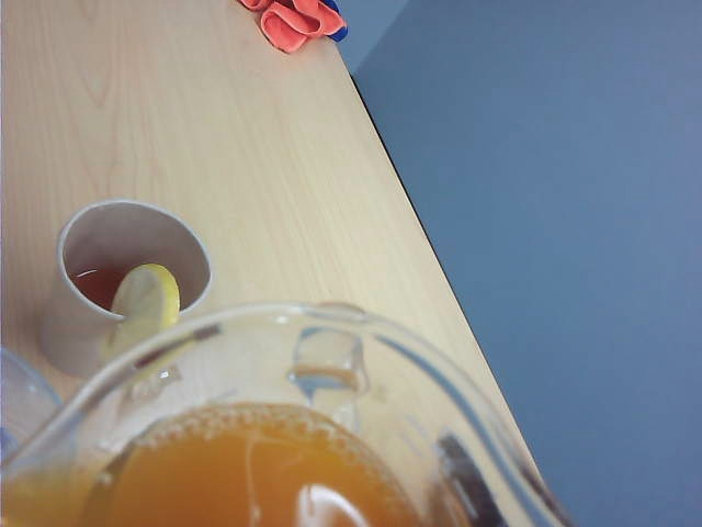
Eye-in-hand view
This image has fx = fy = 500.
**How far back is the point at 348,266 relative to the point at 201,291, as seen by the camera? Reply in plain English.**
How much farther the point at 348,266 is than the point at 201,291 from the camera: 0.24 m.

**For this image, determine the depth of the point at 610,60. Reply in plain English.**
Measured from the camera, the point at 610,60 is 1.41 m away.

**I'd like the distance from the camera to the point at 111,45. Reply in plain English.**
The distance from the camera to the point at 111,45 is 0.48 m.

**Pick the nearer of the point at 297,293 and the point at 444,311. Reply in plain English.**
For the point at 297,293 versus the point at 444,311, closer to the camera is the point at 297,293.

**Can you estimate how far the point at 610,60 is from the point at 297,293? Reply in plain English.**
The straight-line distance between the point at 297,293 and the point at 610,60 is 1.36 m.

